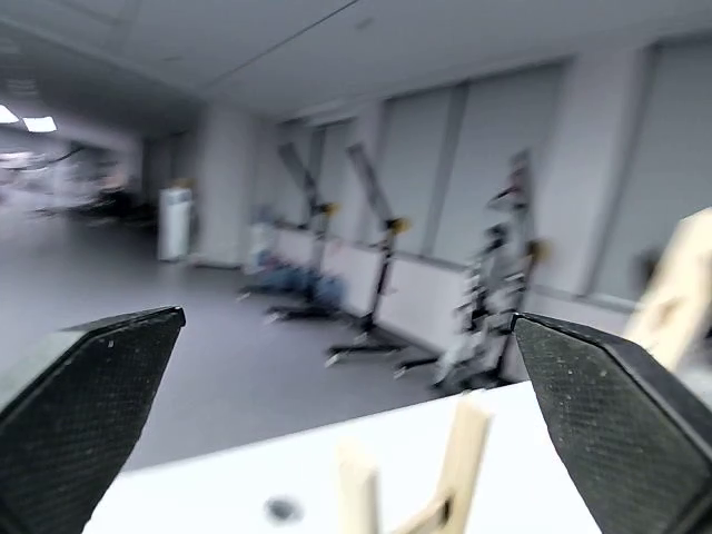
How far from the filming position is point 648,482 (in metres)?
0.05

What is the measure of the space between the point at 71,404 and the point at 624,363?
0.318 feet

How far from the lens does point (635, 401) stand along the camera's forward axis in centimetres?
5.6

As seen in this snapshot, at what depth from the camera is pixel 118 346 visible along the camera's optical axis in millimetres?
70

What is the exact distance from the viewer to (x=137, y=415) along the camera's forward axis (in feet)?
0.26

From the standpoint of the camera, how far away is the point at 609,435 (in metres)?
0.06

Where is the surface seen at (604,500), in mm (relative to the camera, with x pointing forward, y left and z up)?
(62, -46, -38)

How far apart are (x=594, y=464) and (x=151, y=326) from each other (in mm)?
100

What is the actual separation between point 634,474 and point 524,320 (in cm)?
4.3

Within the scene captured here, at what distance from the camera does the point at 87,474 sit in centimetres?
6.1

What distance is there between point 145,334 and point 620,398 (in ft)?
0.32

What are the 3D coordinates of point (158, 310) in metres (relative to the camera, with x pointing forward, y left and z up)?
(0.088, 0.051, -0.005)

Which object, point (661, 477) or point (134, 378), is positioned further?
point (134, 378)

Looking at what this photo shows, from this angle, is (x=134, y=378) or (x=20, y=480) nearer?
(x=20, y=480)

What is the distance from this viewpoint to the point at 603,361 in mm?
64

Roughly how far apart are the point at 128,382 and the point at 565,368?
0.10m

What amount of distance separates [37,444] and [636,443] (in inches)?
3.71

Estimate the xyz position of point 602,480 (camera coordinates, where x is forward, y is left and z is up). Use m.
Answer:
(0.063, -0.046, -0.035)

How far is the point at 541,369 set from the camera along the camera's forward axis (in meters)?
0.08

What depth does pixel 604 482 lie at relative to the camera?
0.06 metres
